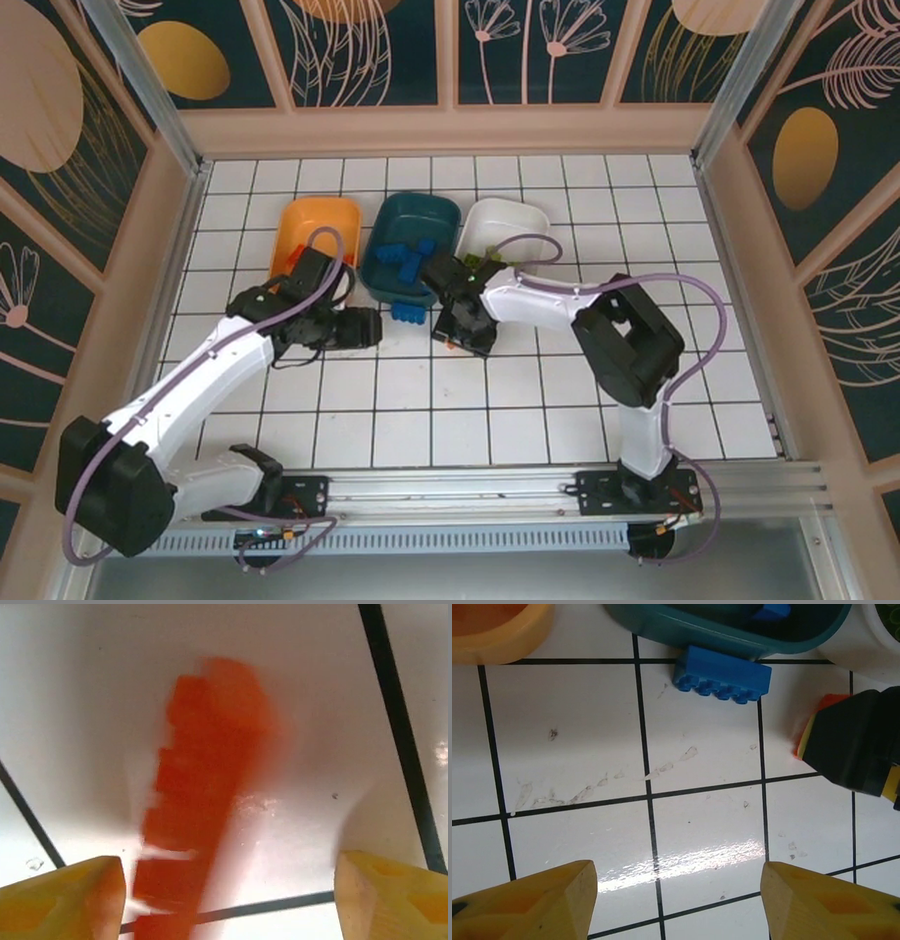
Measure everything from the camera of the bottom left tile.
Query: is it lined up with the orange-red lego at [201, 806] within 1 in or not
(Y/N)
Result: Y
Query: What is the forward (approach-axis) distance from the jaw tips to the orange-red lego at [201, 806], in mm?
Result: 11
